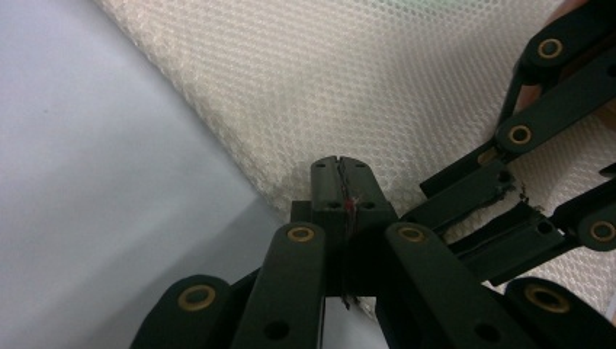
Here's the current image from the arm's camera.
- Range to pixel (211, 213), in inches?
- 4.1 inches.
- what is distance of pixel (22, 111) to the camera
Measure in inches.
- 3.9 inches.
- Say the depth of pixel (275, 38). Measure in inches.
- 5.1 inches.
